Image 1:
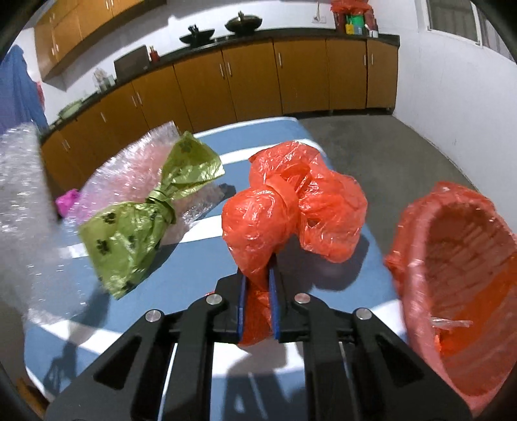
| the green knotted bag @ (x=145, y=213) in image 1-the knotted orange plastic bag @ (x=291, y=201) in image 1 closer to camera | The knotted orange plastic bag |
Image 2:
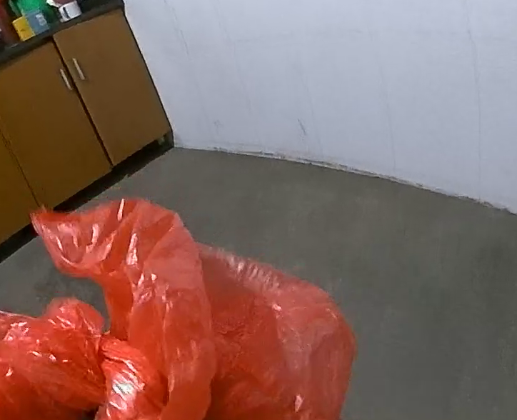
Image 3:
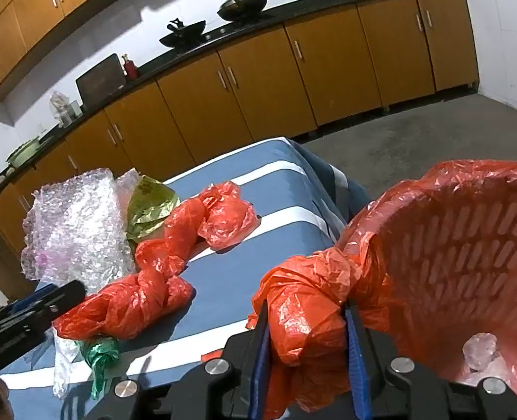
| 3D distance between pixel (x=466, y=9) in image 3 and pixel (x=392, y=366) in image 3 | 2131 mm |
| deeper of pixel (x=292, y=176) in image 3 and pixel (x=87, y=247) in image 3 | Pixel (x=292, y=176) in image 3 |
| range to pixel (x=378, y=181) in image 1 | 930 mm |
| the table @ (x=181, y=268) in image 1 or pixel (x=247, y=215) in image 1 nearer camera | Pixel (x=247, y=215) in image 1 |
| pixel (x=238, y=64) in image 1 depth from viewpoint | 1170 mm |
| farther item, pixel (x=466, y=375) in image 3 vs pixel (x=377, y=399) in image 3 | Pixel (x=466, y=375) in image 3 |
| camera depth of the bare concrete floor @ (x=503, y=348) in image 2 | 793 mm |
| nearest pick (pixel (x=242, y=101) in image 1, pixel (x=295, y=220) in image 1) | Pixel (x=295, y=220) in image 1 |
